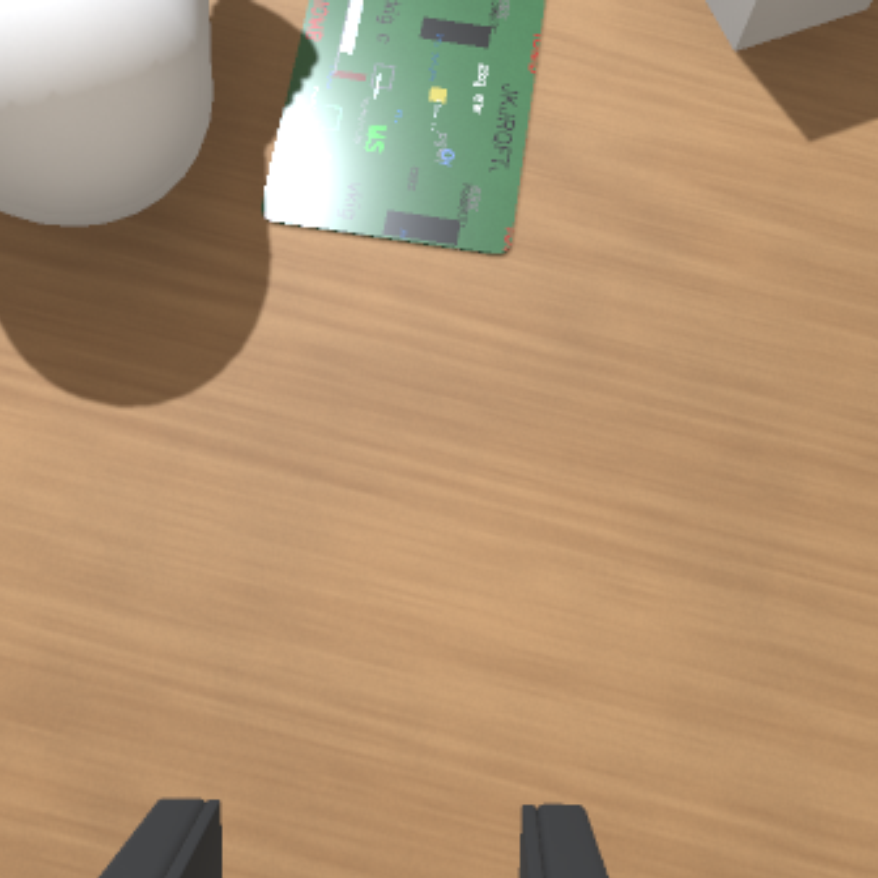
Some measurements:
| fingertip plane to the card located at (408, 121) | 4.8 inches |
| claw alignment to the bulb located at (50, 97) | 2.3 inches left, 3.6 inches up |
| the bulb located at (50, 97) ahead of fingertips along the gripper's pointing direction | 2.6 inches |
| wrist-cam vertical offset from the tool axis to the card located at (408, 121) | 3.9 inches up |
